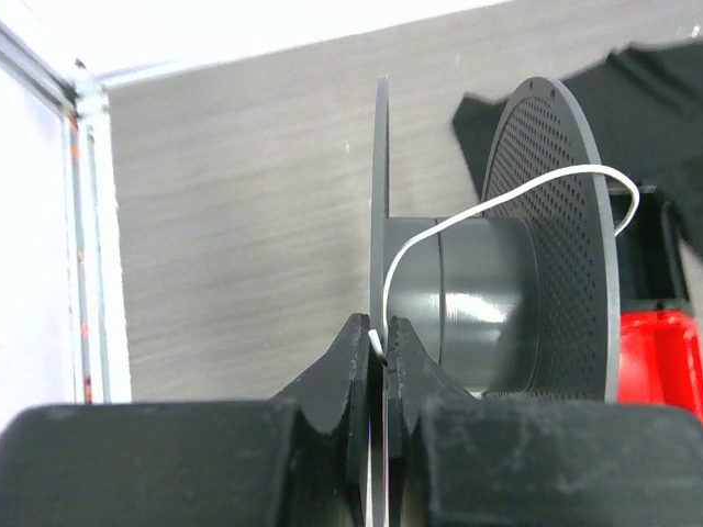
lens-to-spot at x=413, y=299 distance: 170 mm.
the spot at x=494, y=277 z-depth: 172 mm.
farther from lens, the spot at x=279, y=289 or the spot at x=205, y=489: The spot at x=279, y=289.
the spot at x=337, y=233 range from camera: 518 mm.
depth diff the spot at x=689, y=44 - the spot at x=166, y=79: -98 mm.
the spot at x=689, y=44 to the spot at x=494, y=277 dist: 524 mm.
